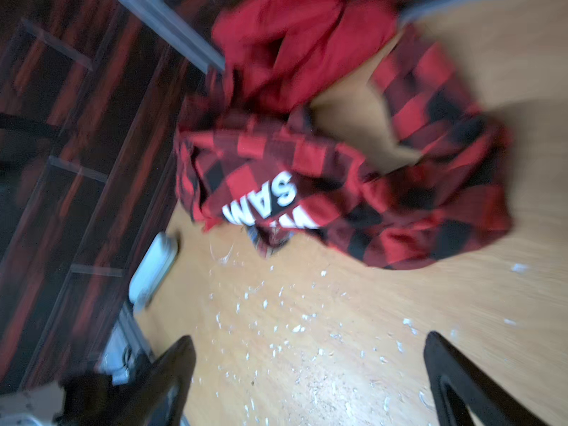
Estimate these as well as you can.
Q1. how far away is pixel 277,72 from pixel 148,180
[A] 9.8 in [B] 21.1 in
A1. B

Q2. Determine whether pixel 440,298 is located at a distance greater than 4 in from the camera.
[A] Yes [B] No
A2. A

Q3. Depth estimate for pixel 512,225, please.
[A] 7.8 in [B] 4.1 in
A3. A

